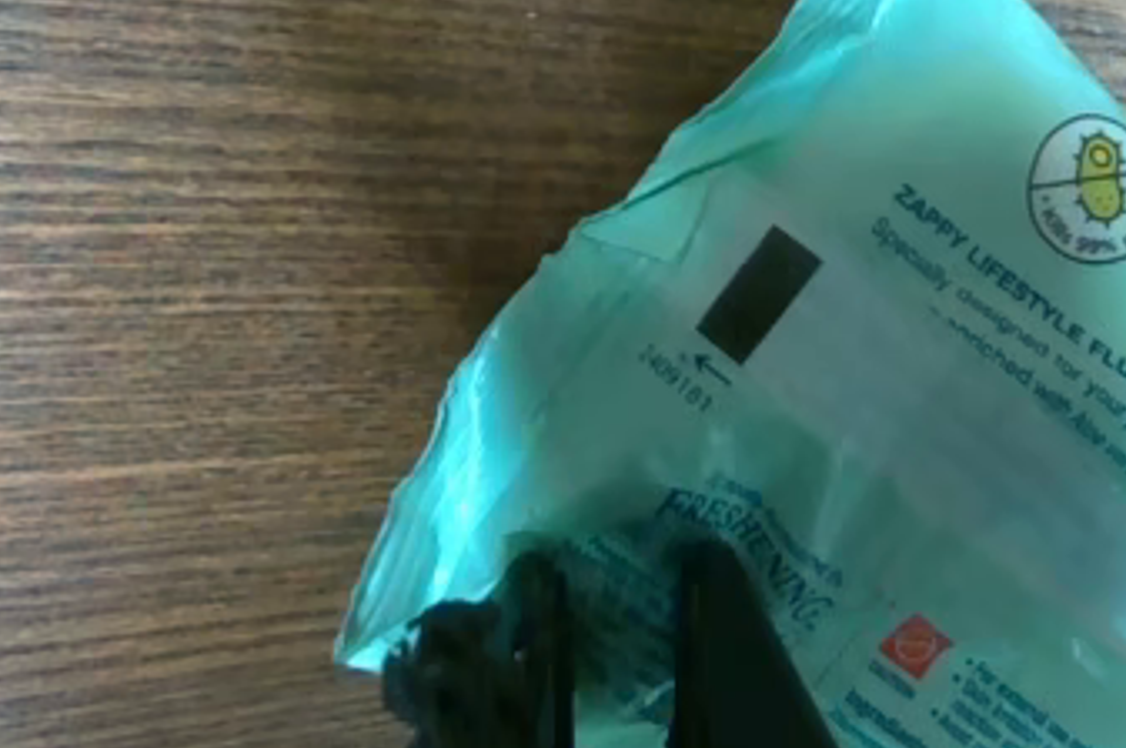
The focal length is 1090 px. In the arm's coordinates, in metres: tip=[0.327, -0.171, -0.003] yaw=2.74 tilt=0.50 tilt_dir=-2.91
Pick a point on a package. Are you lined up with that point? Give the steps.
Package: at (913, 355)
Spot straight below the gripper: (620, 610)
Offset right in the picture ≈ 0.022 m
Offset up in the picture ≈ 0.023 m
Picture right, in the arm's axes = (cos(yaw), sin(yaw)) = (cos(2.74), sin(2.74)) = (-0.920, 0.391)
Picture up, in the arm's axes = (-sin(yaw), cos(yaw)) = (-0.391, -0.920)
Move = offset right · picture right + offset up · picture up = 0.022 · (-0.920, 0.391) + 0.023 · (-0.391, -0.920) = (-0.029, -0.013) m
New position = tip + move = (0.327, -0.171) + (-0.029, -0.013) = (0.298, -0.184) m
Length of the move = √((-0.029)² + (-0.013)²) = 0.032 m
Lined up (within 0.02 m)? 0.032 ≥ 0.02, so no
